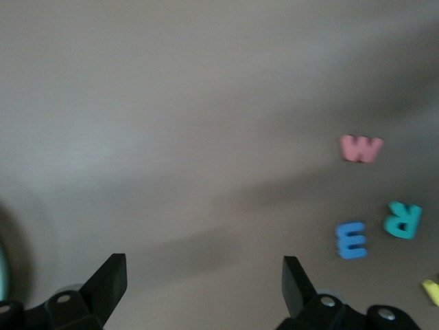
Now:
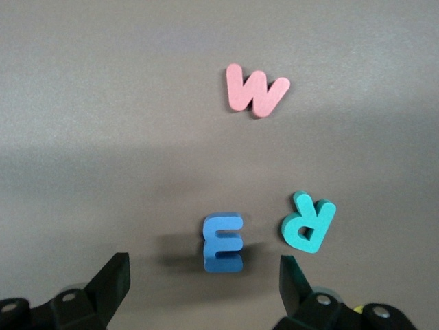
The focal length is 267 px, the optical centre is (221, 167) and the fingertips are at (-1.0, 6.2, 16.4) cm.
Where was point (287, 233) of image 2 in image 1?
[389, 228]
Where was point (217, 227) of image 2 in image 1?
[345, 230]
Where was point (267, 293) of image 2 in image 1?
[383, 268]
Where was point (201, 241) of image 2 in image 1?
[335, 240]
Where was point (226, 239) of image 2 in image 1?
[353, 237]
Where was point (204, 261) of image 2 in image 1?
[341, 252]
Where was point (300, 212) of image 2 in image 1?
[396, 214]
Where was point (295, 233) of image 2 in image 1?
[395, 227]
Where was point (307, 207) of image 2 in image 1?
[400, 210]
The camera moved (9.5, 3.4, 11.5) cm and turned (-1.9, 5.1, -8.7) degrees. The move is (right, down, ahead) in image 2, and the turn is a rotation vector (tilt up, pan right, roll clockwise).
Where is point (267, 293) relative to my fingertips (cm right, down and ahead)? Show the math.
Same point in image 1: (383, 268)
Lens distortion: small
Without the rotation = (383, 268) rotated by (1.9, -5.1, 8.7) degrees = (335, 274)
Disparity in x = 335 - 267 = 68 px
Pixels from centre = 335 - 221 = 114 px
Depth = (focal length * move right - pixels from centre * move ahead) / disparity = (267 * 9.5 - 114 * 11.5) / 68 = (2536.5 - 1311) / 68 = 1225.5 / 68 = 18.0 cm
Right of the camera = (x - centre x) * depth / focal length = (267 - 221) * 18.0 / 267 = 3.1 cm
Down from the camera = (y - centre y) * depth / focal length = (293 - 167) * 18.0 / 267 = 8.5 cm
Offset = (right, down, depth) - fingertips = (3.1, 8.5, 18.0) - (-1.0, 6.2, 16.4) = (4.1, 2.3, 1.6) cm
Between the fingers? no
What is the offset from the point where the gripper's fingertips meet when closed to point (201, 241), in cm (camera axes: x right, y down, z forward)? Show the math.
Same point in image 1: (335, 240)
Lens distortion: small
Without the rotation = (335, 240) rotated by (1.9, -5.1, 8.7) degrees = (296, 242)
Disparity in x = 296 - 201 = 95 px
Pixels from centre = 296 - 221 = 75 px
Depth = (focal length * move right - pixels from centre * move ahead) / disparity = (267 * 9.5 - 75 * 11.5) / 95 = (2536.5 - 862.5) / 95 = 1674 / 95 = 17.6 cm
Right of the camera = (x - centre x) * depth / focal length = (201 - 221) * 17.6 / 267 = -1.3 cm
Down from the camera = (y - centre y) * depth / focal length = (241 - 167) * 17.6 / 267 = 4.9 cm
Offset = (right, down, depth) - fingertips = (-1.3, 4.9, 17.6) - (-1.0, 6.2, 16.4) = (-0.3, -1.3, 1.2) cm
Between the fingers? maybe
